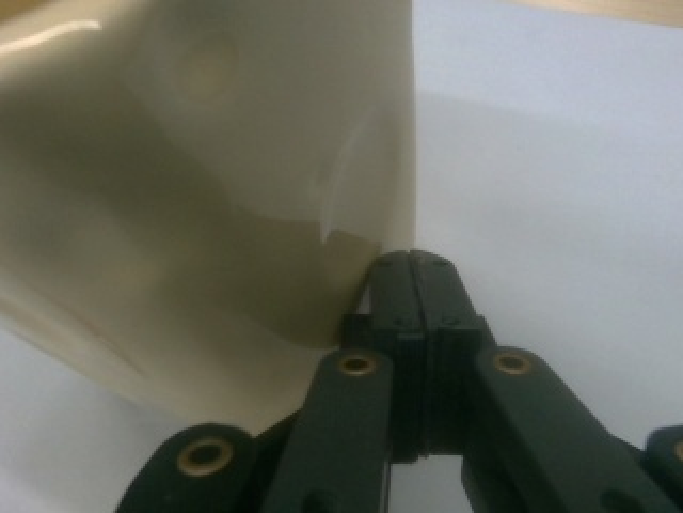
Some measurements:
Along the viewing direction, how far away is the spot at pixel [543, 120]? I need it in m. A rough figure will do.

0.18 metres.

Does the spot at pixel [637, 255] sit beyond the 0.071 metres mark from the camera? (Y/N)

Y

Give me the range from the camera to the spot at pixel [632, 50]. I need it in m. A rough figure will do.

About 0.20 metres.

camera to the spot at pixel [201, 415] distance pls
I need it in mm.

Maybe 110 millimetres.

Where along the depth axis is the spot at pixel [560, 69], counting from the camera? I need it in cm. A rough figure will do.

About 20 centimetres from the camera.

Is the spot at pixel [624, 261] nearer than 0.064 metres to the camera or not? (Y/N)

N

